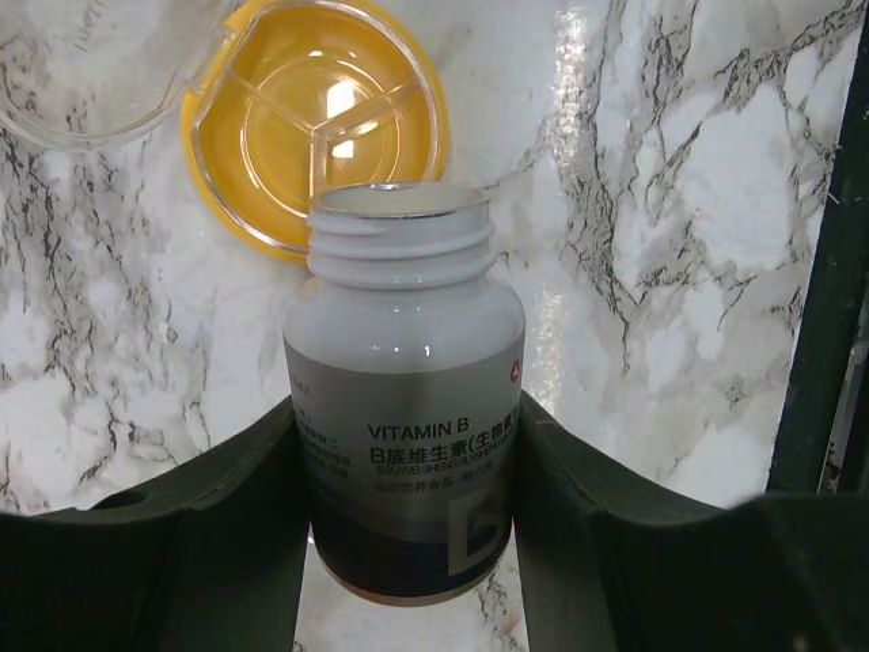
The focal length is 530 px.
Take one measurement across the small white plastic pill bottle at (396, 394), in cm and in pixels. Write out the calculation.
Actual size ≈ 4.5 cm
Opposite edges: (292, 394), (519, 394)
Size in the image = 519 - 292 = 227 px
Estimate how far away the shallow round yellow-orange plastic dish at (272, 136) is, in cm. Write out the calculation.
Actual size ≈ 7.3 cm
Opposite edges: (195, 184), (417, 45)
Size in the image = √((417 - 195)² + (184 - 45)²) = 262 px
Depth = focal length · actual size / size in the image = 530 · 7.3 / 262 = 14.8 cm
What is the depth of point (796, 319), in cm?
18.3
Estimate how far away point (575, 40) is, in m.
0.162
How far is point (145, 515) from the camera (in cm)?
6.3
